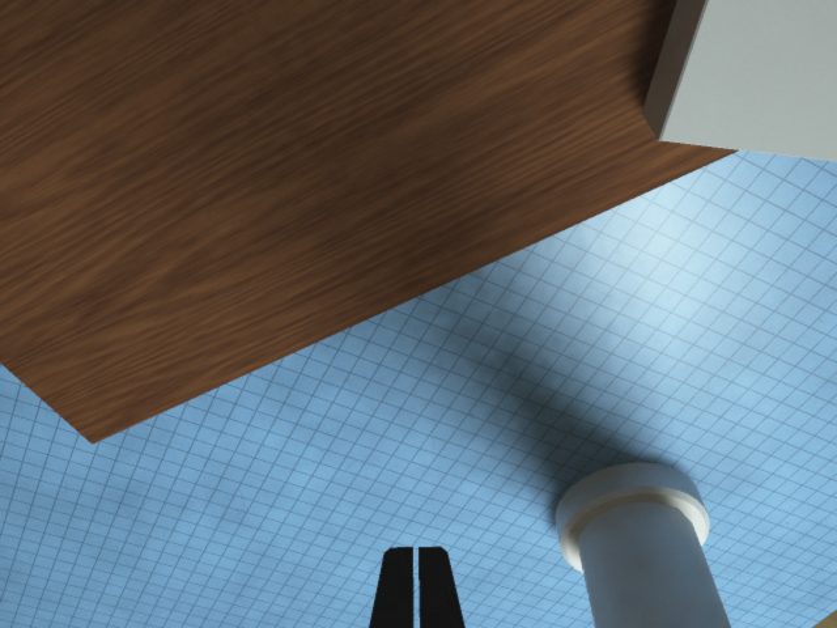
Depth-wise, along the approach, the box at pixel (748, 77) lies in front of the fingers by 0.224 meters.
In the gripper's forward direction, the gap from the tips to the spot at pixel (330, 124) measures 0.253 meters.
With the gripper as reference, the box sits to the right.
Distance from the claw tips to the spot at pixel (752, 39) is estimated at 0.257 meters.
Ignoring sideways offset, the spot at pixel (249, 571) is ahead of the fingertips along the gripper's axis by 0.276 meters.
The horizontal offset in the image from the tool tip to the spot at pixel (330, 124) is 0.033 meters to the left.
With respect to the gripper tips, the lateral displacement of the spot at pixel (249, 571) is 0.107 meters to the left.
